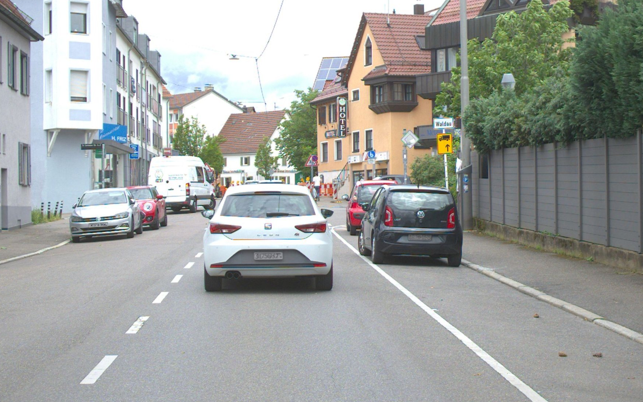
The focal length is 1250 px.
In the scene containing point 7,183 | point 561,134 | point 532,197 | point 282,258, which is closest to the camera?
point 282,258

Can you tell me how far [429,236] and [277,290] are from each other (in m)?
5.86

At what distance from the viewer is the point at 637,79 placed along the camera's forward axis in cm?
1839

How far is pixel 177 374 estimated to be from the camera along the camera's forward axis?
9.91m

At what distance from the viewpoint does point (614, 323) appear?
14000mm

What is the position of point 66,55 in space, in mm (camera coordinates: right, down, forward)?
(-11547, -6544, 56770)

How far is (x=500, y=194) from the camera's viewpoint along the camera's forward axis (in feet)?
103

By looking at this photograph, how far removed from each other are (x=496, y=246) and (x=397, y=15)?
53.2 metres

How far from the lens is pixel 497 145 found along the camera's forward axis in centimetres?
3107

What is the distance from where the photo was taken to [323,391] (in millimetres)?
9172

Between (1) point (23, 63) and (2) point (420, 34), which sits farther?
(2) point (420, 34)

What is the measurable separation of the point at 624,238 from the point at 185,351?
11254 millimetres

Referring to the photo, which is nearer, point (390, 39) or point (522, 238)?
point (522, 238)

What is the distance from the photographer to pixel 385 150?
223 feet

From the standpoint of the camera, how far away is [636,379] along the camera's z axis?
10.1 m

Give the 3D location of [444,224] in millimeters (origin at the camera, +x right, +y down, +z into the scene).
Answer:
(2193, 412, 22346)

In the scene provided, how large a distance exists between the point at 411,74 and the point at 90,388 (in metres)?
67.1

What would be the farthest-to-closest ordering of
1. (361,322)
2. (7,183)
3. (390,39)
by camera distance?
(390,39)
(7,183)
(361,322)

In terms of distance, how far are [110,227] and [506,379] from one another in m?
25.6

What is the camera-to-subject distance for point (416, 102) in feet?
249

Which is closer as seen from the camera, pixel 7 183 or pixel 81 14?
pixel 7 183

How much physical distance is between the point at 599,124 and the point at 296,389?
1291 cm

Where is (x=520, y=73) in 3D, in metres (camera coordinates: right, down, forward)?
(5.83, -3.71, 36.76)
